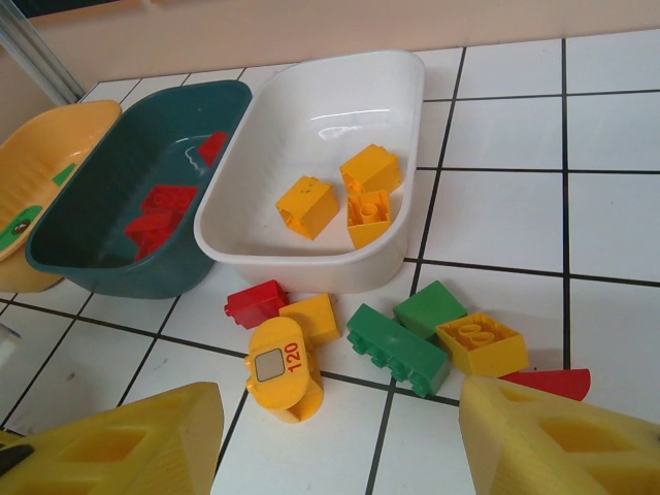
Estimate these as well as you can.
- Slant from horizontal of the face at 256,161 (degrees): 85
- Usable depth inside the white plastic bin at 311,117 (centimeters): 6.4
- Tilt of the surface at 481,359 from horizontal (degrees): 45
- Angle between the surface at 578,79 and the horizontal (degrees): 0
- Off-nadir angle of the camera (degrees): 40
